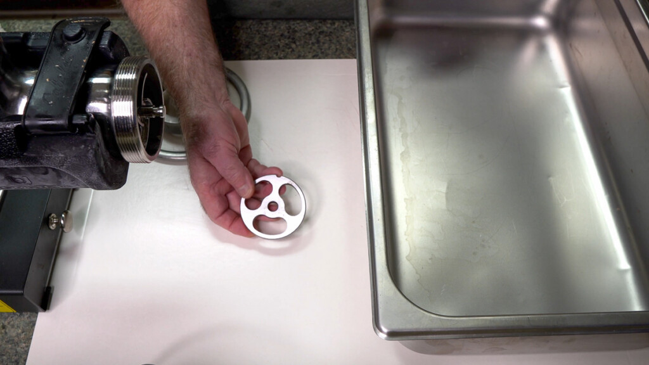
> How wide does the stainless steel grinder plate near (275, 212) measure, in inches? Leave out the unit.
3.3
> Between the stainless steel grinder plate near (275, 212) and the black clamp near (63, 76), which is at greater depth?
stainless steel grinder plate
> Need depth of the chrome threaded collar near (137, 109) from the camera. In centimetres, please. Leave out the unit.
55.5
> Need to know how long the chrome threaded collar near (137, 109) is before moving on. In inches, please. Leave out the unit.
3.8
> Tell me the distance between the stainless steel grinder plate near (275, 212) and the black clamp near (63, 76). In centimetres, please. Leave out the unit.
35.2
